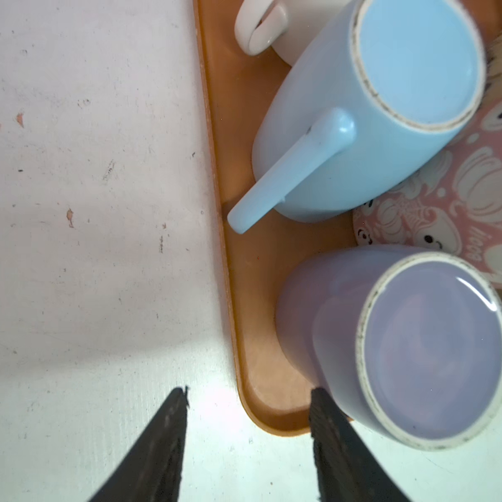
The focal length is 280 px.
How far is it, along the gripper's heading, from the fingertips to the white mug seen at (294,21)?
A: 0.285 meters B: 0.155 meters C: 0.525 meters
B

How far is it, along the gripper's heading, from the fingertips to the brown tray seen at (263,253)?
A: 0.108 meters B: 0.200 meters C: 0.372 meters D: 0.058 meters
A

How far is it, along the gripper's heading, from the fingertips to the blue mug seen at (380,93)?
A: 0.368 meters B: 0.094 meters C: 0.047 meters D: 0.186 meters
C

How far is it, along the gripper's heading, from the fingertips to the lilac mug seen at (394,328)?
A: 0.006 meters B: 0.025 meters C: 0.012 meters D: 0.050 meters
B

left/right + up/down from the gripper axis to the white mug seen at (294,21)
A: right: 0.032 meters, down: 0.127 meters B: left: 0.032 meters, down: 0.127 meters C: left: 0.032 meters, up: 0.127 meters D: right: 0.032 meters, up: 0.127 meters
D

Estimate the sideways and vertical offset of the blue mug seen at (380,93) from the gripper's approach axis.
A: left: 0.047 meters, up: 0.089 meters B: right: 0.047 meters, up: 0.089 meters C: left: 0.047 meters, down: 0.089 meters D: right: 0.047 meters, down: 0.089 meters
B

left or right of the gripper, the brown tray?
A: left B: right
B

